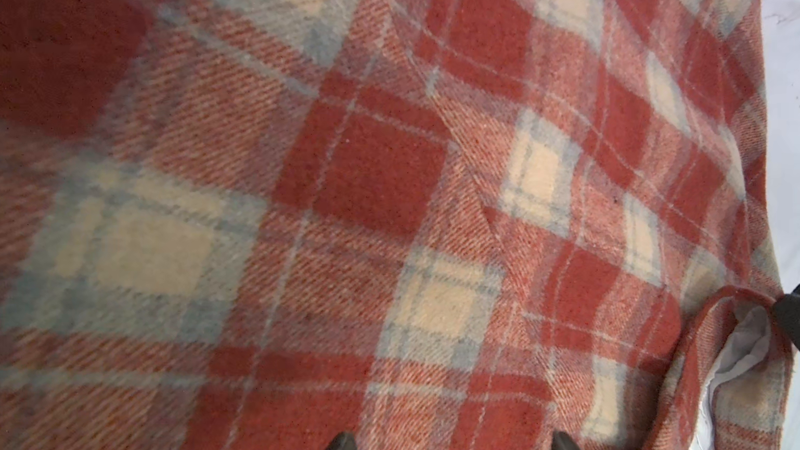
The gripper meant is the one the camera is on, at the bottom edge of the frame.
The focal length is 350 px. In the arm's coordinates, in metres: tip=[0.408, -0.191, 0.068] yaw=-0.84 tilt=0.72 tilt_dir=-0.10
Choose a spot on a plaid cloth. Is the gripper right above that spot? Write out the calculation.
Plaid cloth: at (366, 186)
Spot straight below the gripper: (380, 394)
Offset right in the image ≈ -0.007 m
Offset up in the image ≈ 0.070 m
Image right, in the arm's axes = (cos(yaw), sin(yaw)) = (cos(-0.84), sin(-0.84)) = (0.667, -0.745)
Image up, in the arm's axes = (-sin(yaw), cos(yaw)) = (0.745, 0.667)
Move = offset right × image right + offset up × image up = -0.007 × (0.667, -0.745) + 0.070 × (0.745, 0.667) = (0.047, 0.052) m
Goal = tip + move = (0.408, -0.191) + (0.047, 0.052) = (0.455, -0.139) m
Length of the move = √(0.047² + 0.052²) = 0.070 m
Lined up (within 0.02 m)? 0.070 ≥ 0.02, so no
